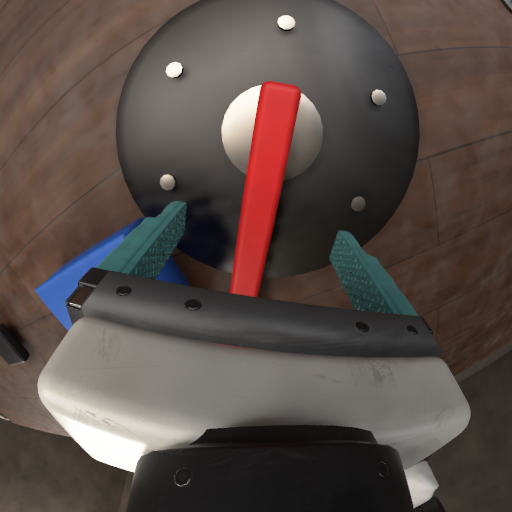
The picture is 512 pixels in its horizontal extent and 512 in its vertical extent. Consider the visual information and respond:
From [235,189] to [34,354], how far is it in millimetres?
609

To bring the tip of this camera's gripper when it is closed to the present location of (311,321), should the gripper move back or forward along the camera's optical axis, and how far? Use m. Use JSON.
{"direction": "back", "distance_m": 0.113}

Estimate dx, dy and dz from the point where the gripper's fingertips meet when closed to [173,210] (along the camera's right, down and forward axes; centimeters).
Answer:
(-5.6, -1.1, -2.9)

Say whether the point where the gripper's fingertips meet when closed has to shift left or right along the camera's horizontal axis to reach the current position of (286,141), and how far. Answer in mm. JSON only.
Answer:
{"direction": "right", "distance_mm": 21}

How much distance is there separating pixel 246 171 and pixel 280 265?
11.1 cm

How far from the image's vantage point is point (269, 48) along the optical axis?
180mm

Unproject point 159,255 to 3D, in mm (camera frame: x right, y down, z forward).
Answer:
(-51, 0, 130)

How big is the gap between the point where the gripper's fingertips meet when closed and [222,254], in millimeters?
104

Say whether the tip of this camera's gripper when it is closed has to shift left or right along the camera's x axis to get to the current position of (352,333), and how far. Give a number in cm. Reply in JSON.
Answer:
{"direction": "right", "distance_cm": 2.4}

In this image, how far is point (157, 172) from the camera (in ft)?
0.774

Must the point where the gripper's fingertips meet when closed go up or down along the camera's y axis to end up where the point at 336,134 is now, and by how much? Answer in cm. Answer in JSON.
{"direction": "up", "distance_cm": 9.6}

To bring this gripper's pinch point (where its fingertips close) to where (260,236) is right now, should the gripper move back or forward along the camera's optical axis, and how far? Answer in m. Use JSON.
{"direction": "forward", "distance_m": 0.063}

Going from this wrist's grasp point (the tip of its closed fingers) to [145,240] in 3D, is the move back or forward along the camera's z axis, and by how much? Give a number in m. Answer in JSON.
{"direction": "back", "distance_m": 0.070}

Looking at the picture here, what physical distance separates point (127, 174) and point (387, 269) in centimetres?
32.6

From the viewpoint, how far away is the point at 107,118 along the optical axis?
0.717ft

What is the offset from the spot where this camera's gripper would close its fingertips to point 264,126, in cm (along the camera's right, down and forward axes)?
(0.3, -8.5, 0.4)

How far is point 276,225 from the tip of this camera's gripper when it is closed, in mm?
81

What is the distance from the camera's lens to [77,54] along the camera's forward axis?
6.98 inches

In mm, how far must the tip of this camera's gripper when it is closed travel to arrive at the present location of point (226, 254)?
102

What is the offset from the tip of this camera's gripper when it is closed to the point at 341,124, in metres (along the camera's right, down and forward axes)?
(0.076, -0.105, 0.028)
